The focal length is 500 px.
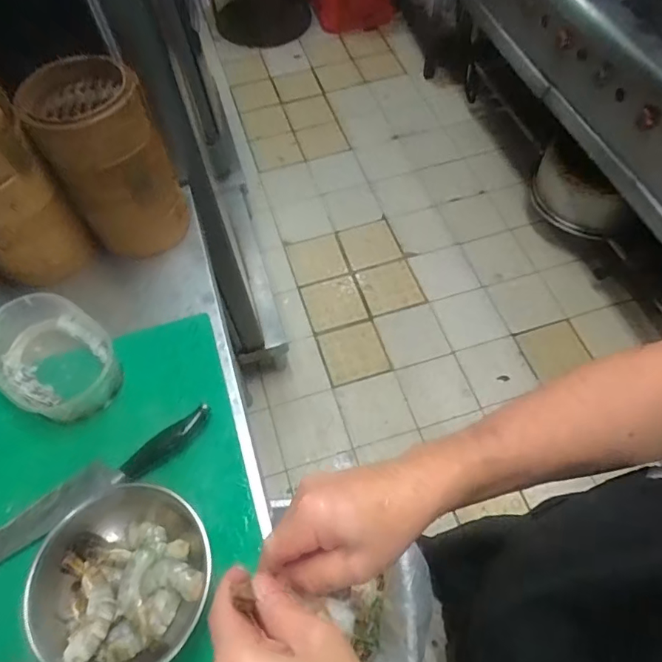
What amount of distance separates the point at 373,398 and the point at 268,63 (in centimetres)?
175.9

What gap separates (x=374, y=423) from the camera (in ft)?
4.970

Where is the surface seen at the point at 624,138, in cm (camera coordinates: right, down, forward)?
(68.9, -45.1, 118.7)

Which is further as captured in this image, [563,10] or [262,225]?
[262,225]

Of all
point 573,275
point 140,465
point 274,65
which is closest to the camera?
point 140,465

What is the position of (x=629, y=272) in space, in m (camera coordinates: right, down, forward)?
(0.977, -0.191, 1.650)

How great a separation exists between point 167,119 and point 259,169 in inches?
51.75

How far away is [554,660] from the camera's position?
0.937 feet

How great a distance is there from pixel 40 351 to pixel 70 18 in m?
0.425

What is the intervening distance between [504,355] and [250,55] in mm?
1849

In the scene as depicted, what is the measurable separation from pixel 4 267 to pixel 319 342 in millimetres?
1040

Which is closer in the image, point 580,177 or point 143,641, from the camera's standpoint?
point 143,641

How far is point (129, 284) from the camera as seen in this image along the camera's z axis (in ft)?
2.665

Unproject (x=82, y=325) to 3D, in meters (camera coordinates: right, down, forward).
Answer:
(-0.331, -0.007, 0.674)

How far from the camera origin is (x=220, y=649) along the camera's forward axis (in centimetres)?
27.3

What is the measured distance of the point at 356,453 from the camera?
1.488m

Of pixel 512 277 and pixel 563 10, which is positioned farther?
pixel 512 277

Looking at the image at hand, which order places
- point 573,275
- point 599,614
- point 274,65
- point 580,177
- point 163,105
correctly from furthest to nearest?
1. point 274,65
2. point 573,275
3. point 580,177
4. point 163,105
5. point 599,614

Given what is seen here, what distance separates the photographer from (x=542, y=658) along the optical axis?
29.5 centimetres

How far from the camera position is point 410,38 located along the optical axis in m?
2.515

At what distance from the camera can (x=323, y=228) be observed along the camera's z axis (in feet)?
6.216

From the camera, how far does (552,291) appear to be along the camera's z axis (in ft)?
5.711

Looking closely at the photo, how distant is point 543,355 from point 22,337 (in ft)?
4.717
